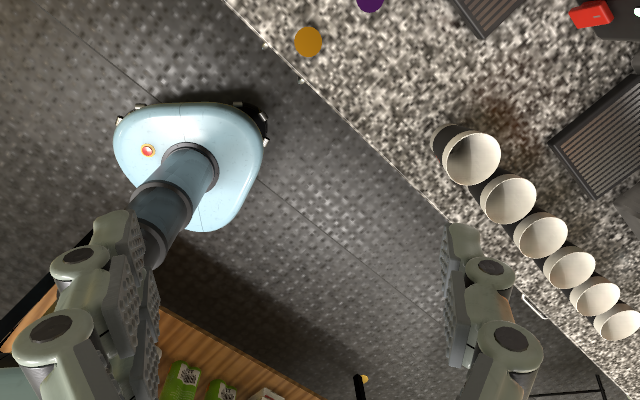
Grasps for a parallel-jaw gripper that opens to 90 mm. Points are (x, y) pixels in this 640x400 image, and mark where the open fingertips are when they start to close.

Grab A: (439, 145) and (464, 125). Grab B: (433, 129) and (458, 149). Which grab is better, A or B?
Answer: B

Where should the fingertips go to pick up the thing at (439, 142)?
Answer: [[429, 162], [470, 117]]

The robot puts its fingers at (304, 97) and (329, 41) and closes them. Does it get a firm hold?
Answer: No

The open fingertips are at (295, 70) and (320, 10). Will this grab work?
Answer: Yes

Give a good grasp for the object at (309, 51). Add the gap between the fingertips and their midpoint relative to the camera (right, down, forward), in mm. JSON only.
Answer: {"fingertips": [[292, 56], [323, 25]], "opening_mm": 58, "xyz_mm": [-17, -218, 482]}

